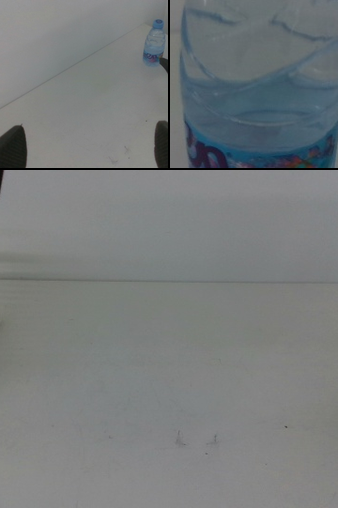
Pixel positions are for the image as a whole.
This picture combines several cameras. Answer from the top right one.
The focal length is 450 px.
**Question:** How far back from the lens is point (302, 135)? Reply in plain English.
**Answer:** Along the camera's viewing axis, point (302, 135) is 160 mm out.

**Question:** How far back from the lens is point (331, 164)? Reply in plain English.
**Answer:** Along the camera's viewing axis, point (331, 164) is 188 mm out.

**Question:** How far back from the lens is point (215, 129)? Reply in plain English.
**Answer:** Along the camera's viewing axis, point (215, 129) is 159 mm out.

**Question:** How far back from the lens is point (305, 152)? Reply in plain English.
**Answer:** Along the camera's viewing axis, point (305, 152) is 165 mm out.

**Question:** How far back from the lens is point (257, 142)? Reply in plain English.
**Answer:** Along the camera's viewing axis, point (257, 142) is 157 mm out.

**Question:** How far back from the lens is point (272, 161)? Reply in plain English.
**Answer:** Along the camera's viewing axis, point (272, 161) is 161 mm out.

